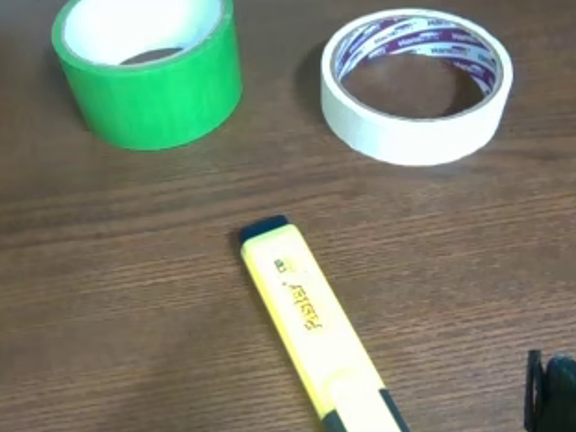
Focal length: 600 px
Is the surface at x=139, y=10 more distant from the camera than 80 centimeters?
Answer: nope
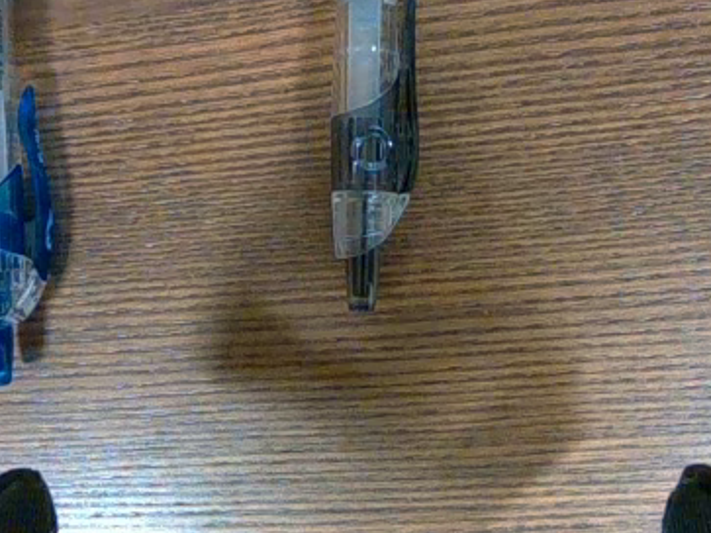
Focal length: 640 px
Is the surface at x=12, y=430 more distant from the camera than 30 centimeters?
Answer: nope
